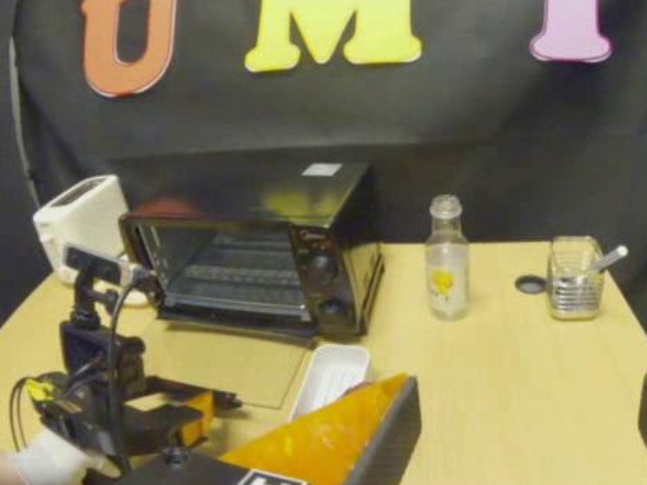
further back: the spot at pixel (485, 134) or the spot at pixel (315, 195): spot at pixel (485, 134)
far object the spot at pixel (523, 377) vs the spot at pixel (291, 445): spot at pixel (523, 377)
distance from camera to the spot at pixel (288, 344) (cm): 60.7
